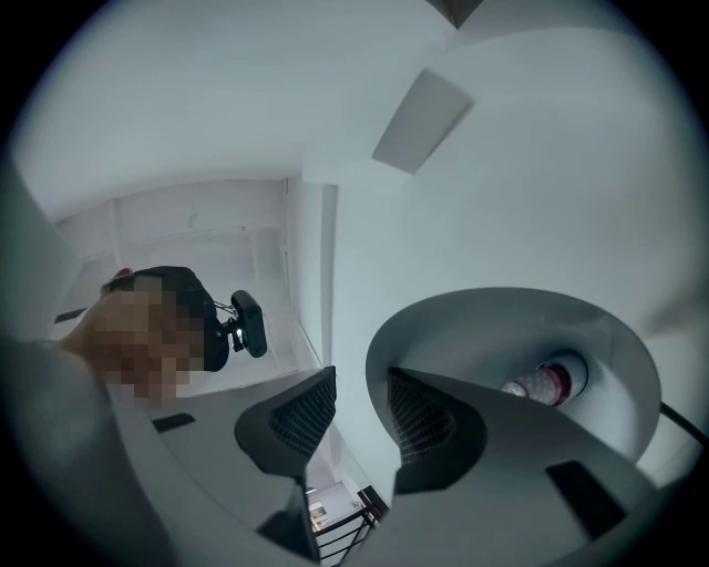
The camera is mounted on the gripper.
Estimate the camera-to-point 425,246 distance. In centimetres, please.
37
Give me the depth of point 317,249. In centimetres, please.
82
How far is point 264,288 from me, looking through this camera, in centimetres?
161
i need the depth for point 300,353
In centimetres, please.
184
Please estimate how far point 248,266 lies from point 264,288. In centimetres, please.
29
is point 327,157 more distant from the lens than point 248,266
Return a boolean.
false
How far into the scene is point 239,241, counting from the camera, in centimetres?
132
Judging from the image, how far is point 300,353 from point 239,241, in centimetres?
139
